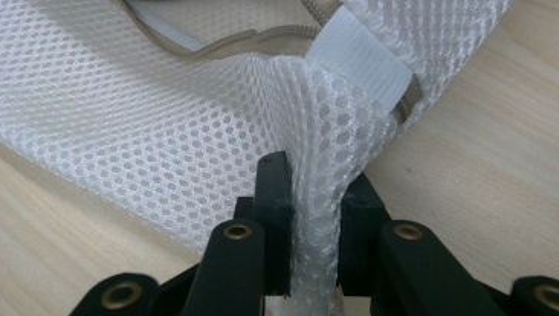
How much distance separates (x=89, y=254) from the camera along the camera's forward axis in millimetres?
125

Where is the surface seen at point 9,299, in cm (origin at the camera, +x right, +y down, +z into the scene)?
(-10.2, 5.4, 12.3)

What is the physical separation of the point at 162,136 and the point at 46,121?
50 millimetres

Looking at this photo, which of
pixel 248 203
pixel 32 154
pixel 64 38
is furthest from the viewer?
pixel 64 38

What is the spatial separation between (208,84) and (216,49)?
0.96 inches

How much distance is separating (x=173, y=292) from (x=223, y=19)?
128 millimetres

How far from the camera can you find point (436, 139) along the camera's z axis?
0.420 ft

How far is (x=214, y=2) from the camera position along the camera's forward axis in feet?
0.509

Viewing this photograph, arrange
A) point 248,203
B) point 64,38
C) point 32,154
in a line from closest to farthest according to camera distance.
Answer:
point 248,203
point 32,154
point 64,38

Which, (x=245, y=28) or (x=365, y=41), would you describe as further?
(x=245, y=28)

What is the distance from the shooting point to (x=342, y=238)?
3.07 inches

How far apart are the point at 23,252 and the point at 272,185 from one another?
0.113 m

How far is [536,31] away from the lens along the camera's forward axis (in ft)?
0.450

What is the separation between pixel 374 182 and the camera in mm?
125

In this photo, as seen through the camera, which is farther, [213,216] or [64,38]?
[64,38]

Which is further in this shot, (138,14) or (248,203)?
(138,14)

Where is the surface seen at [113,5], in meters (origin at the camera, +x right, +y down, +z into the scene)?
(-0.077, -0.071, 0.151)

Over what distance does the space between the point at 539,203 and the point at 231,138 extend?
11.2 cm

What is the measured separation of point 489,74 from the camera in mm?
134

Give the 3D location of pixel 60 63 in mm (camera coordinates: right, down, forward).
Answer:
(-95, -41, 141)

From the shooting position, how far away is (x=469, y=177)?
123 millimetres

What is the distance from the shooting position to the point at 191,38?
0.152m
